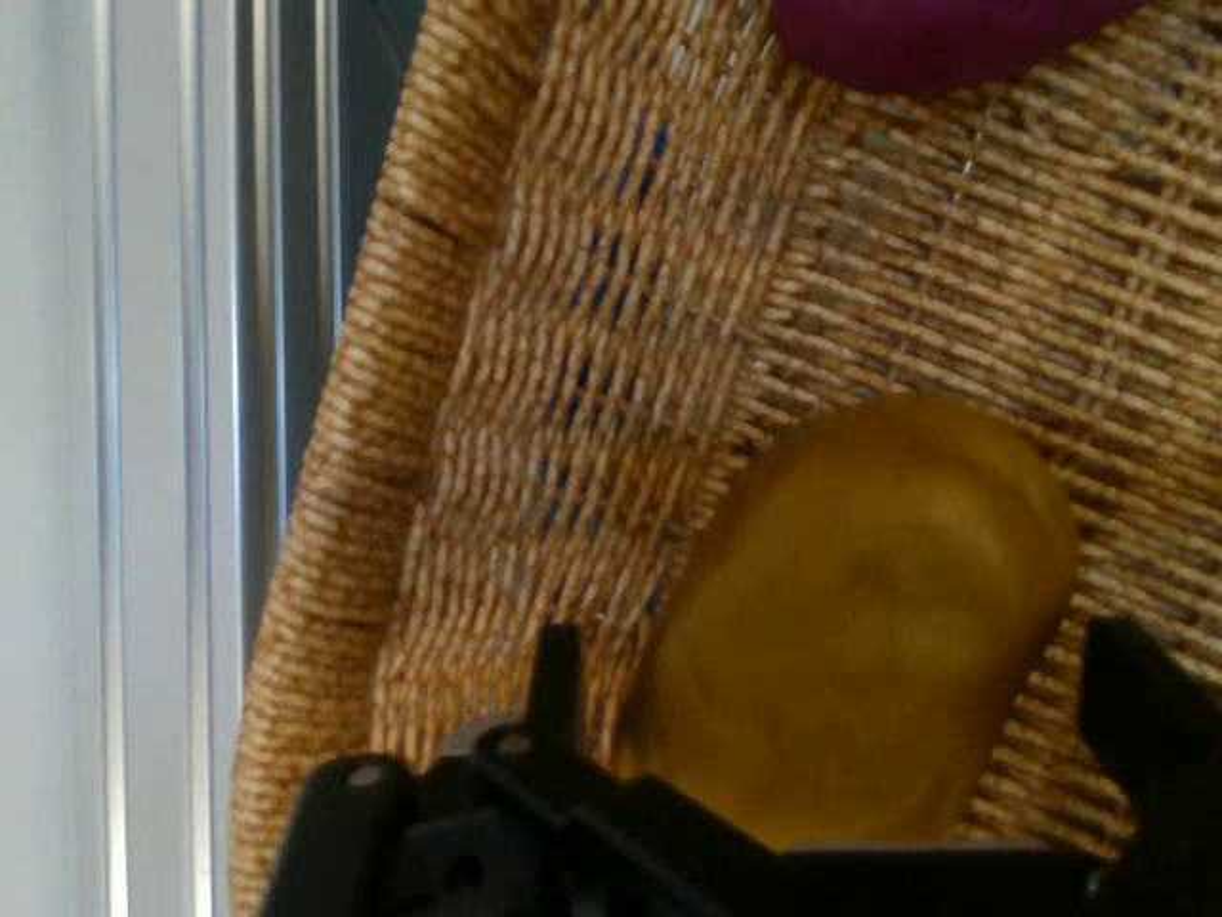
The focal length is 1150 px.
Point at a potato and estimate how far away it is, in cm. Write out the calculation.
Position in the image: (867, 606)
Opposite edges: (700, 545), (1012, 699)
Span in pixels = √((1012 − 700)² + (699 − 545)²) = 348 px
True span ≈ 5.2 cm
Depth = focal length × true span ÷ span in pixels = 1150 × 5.2 ÷ 348 = 17.2 cm
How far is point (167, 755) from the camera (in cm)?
31.8
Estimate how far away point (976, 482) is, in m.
0.171
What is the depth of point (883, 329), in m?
0.217
